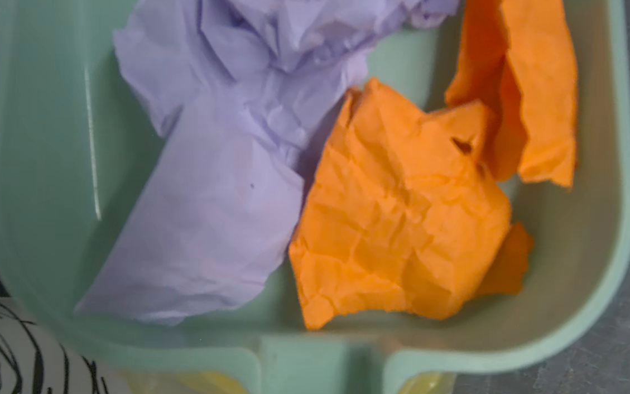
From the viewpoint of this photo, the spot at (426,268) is 0.099m away.
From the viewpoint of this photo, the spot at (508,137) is 0.098m away.
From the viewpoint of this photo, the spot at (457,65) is 0.109m away.
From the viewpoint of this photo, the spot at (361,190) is 0.095m away.
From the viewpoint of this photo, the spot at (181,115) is 0.099m away.
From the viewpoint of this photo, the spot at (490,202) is 0.101m away.
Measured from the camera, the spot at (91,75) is 0.114m away.
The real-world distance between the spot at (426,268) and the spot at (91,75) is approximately 0.108m.
